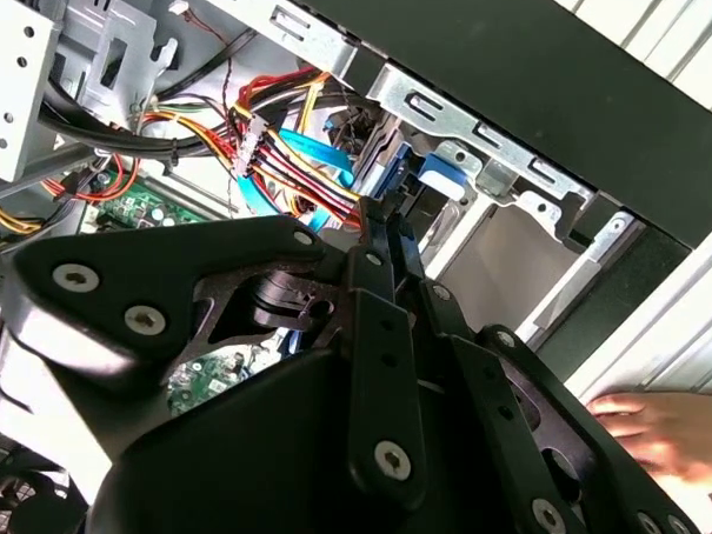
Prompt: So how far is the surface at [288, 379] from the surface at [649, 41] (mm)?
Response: Close to 328 mm.

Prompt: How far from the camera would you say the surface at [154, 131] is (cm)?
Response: 29.5 cm from the camera.

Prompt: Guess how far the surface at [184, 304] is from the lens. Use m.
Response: 0.075 m.

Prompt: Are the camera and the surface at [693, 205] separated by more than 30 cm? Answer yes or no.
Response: no

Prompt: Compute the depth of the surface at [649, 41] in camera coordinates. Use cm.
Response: Its depth is about 28.9 cm.

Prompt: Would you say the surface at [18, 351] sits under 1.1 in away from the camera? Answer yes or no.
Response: no

